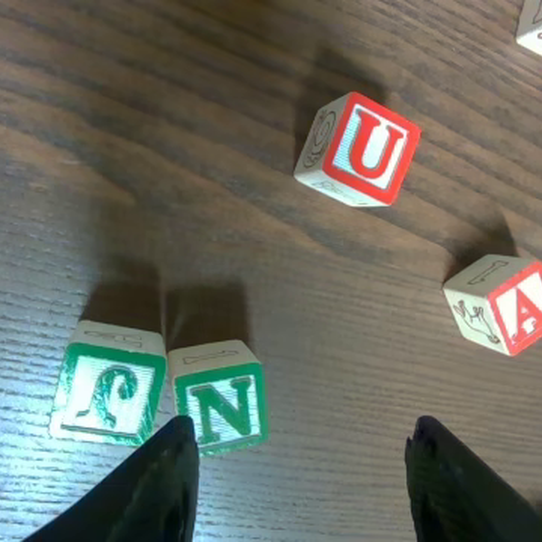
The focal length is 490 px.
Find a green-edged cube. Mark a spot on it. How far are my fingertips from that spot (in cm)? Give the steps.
Where the fingertips would meet: pixel (293, 444), depth ≈ 9.5 cm
Green-edged cube: pixel (216, 369), depth ≈ 16.0 cm
Ahead = object depth − fingertip depth = 16.0 − 9.5 = 6.5 cm
Right of the fingertips ≈ -2.6 cm
Down from the fingertips ≈ -0.2 cm
Total distance = √(ahead² + right² + down²) = √(6.5² + (-2.6)² + (-0.2)²) = 7.0 cm
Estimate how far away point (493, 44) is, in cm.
21.3
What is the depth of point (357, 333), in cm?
20.7
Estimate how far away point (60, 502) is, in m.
0.176
